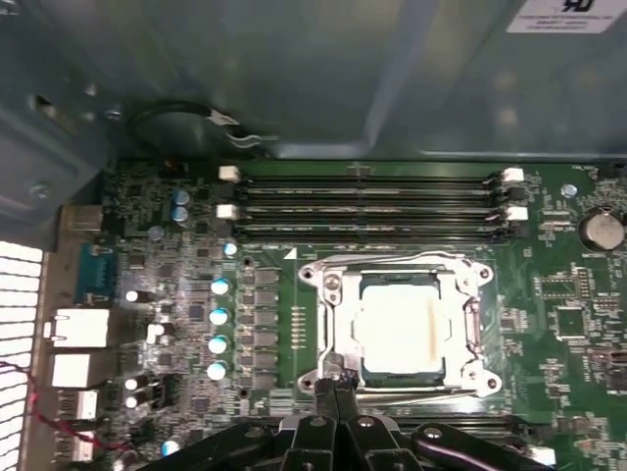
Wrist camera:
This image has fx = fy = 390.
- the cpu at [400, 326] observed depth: 197 mm
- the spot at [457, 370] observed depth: 195 mm
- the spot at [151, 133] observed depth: 181 mm
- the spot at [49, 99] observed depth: 132 mm
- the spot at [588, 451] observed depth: 196 mm
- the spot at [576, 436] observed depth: 197 mm
